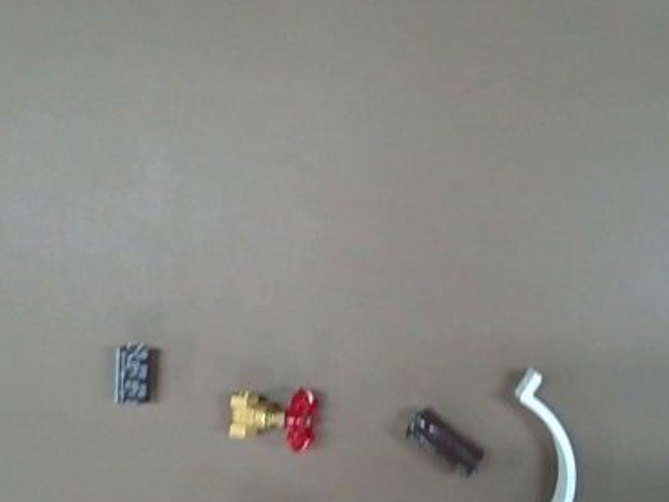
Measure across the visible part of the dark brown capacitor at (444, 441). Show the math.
Physical size ≈ 6.8 cm
Edge pixels: (410, 417), (478, 466)
Apparent size = √((478 − 410)² + (466 − 417)²) = 84 px
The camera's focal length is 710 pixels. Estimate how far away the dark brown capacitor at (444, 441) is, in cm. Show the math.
Distance = focal length × physical size ÷ apparent size = 710 × 6.8 ÷ 84 = 57.5 cm
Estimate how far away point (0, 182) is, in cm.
59.6
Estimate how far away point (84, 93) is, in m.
0.586
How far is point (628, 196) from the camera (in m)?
0.576
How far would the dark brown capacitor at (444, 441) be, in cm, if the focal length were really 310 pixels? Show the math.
Distance = focal length × physical size ÷ apparent size = 310 × 6.8 ÷ 84 = 25.1 cm
